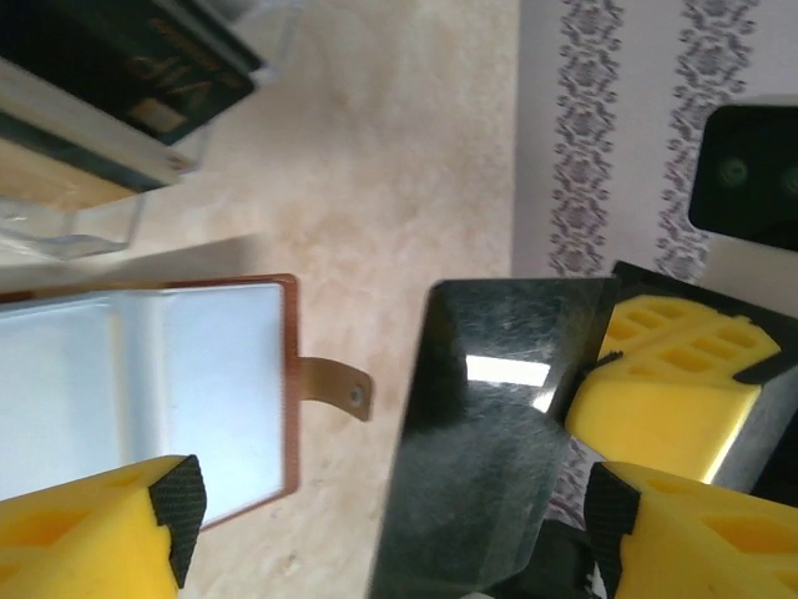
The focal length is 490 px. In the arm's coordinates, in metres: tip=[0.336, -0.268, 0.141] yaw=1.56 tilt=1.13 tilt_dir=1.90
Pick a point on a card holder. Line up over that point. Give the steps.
Card holder: pixel (150, 387)
Where the gripper would land: (53, 392)
Gap right in the image ≈ 0.031 m
Gap up in the image ≈ -0.008 m
Image right, in the arm's axes = (cos(yaw), sin(yaw)) = (cos(1.56), sin(1.56)) = (0.011, 1.000)
Image up, in the arm's axes = (-sin(yaw), cos(yaw)) = (-1.000, 0.011)
Move = gap right × image right + gap up × image up = 0.031 × (0.011, 1.000) + (-0.008) × (-1.000, 0.011) = (0.008, 0.031) m
Goal = tip + move = (0.336, -0.268) + (0.008, 0.031) = (0.344, -0.237) m
Length of the move = √(0.008² + 0.031²) = 0.032 m
Lined up to begin with (within 0.02 m)? 0.032 ≥ 0.02, so no
